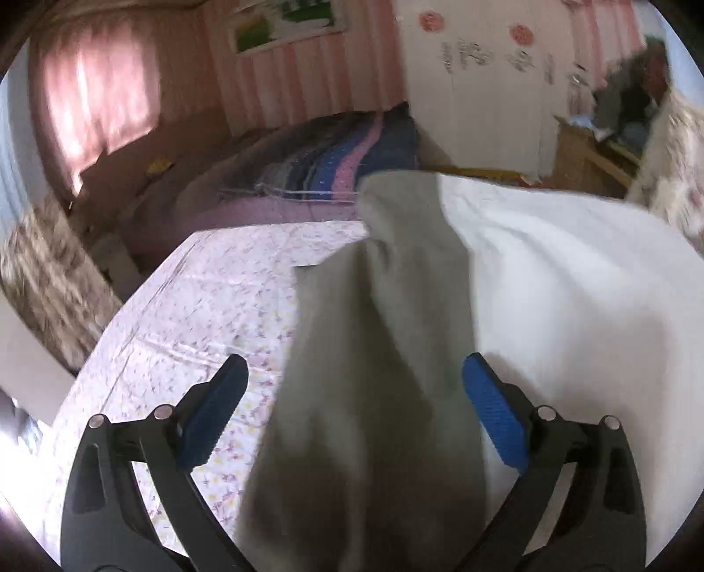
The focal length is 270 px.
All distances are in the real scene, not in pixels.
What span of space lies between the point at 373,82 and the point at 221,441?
3.032m

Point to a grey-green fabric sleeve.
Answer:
[374,335]

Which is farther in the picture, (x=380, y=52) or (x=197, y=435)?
(x=380, y=52)

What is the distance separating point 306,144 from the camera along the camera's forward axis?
1.476 m

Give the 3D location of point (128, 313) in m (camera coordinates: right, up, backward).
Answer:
(-0.256, -0.036, -0.231)

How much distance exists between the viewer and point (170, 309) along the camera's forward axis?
22.3 centimetres

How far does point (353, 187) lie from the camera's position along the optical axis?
3.273ft

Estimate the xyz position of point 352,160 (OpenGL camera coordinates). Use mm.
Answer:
(2, 519, -1086)

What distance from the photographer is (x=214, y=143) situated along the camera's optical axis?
2598 millimetres

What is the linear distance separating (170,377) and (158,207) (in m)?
1.662

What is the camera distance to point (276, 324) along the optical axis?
193mm

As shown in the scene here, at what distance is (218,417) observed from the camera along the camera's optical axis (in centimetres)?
7.6

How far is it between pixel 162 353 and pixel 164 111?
10.067 ft

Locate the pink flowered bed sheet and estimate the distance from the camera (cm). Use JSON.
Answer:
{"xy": [211, 291], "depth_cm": 23.4}

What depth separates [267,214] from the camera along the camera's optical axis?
45.29 inches

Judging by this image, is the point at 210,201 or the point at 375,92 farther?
the point at 375,92

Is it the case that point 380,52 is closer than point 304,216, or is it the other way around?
point 304,216

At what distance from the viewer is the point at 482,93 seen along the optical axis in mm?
1637

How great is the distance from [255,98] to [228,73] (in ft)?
1.759
